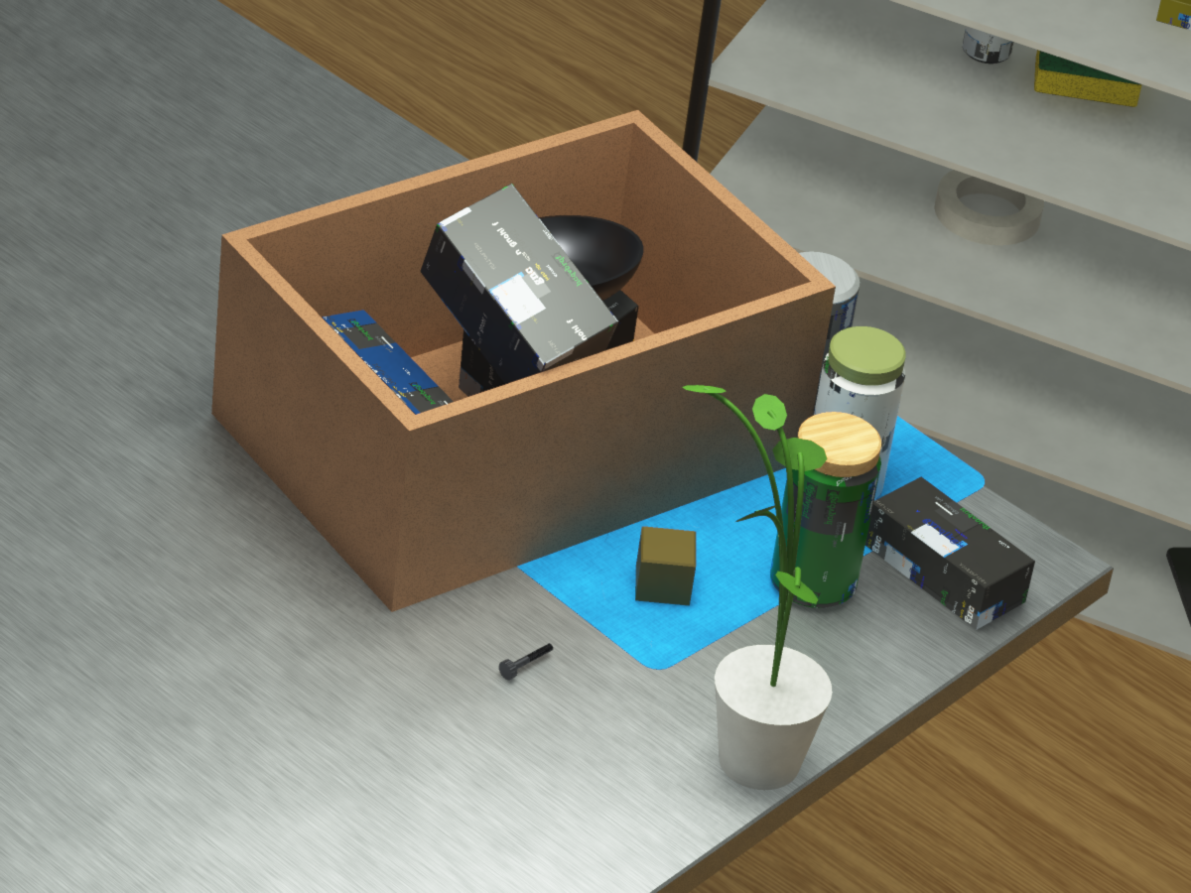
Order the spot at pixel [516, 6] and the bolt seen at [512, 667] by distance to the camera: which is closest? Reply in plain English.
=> From the camera's viewpoint, the closer of the spot at pixel [516, 6] and the bolt seen at [512, 667] is the bolt seen at [512, 667].
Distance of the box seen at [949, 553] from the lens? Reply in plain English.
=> The estimated depth of the box seen at [949, 553] from the camera is 2.86 m.
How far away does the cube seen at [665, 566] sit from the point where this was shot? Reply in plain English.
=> The depth of the cube seen at [665, 566] is 2.82 m.
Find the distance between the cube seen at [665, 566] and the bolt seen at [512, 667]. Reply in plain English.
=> In the real scene, the cube seen at [665, 566] and the bolt seen at [512, 667] are separated by 0.15 m, point to point.
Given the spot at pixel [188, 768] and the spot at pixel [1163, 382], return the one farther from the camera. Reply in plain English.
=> For the spot at pixel [188, 768] versus the spot at pixel [1163, 382], the deeper object is the spot at pixel [1163, 382].
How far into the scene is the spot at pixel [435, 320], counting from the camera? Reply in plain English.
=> The z-distance from the camera to the spot at pixel [435, 320] is 3.03 m.
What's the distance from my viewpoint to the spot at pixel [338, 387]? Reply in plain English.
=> In this image, the depth of the spot at pixel [338, 387] is roughly 2.77 m.
